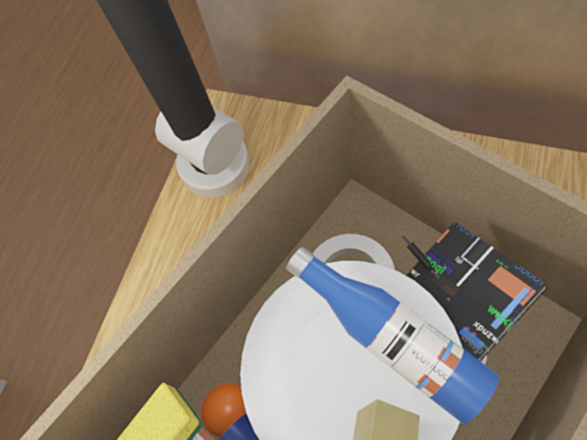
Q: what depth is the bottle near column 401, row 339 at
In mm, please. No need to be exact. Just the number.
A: 501
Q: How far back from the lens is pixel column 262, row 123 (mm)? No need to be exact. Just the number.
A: 884
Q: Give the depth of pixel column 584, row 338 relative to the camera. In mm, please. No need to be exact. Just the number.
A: 606
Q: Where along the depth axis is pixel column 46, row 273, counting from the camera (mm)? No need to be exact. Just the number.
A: 1837
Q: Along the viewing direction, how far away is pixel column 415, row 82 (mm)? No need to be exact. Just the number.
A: 868
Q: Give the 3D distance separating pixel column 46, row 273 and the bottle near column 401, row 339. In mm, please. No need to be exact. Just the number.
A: 1658
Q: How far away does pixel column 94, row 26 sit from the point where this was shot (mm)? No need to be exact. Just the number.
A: 2353
